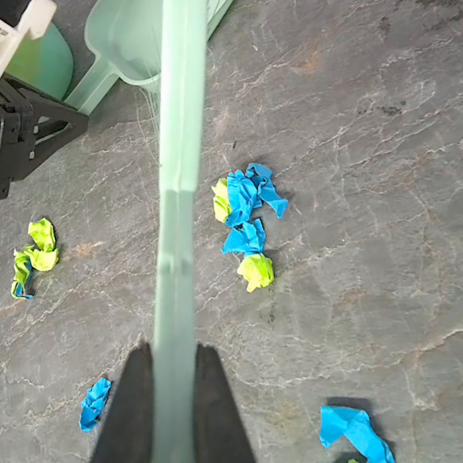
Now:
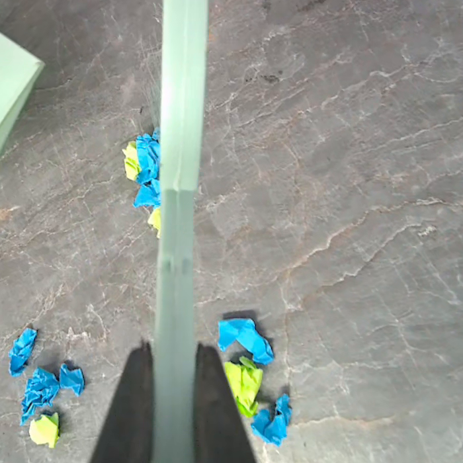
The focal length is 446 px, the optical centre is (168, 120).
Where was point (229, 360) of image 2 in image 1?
[333, 456]
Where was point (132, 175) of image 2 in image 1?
[222, 216]
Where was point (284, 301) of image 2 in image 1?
[410, 394]
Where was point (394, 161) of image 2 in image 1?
out of view
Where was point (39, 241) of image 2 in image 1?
[120, 281]
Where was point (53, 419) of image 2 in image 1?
out of view
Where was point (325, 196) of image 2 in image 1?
out of view
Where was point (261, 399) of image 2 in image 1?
out of view
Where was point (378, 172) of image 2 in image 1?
out of view
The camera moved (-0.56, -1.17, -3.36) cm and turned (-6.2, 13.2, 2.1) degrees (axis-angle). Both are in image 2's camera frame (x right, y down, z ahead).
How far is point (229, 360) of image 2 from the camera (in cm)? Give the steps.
In image 1: (333, 456)
Lens distortion: small, but non-square pixels can throw off triangulation
Depth by eye: about 30.2 cm
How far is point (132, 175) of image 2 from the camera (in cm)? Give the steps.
In image 1: (222, 216)
Lens distortion: small, but non-square pixels can throw off triangulation
Depth by eye: about 35.5 cm
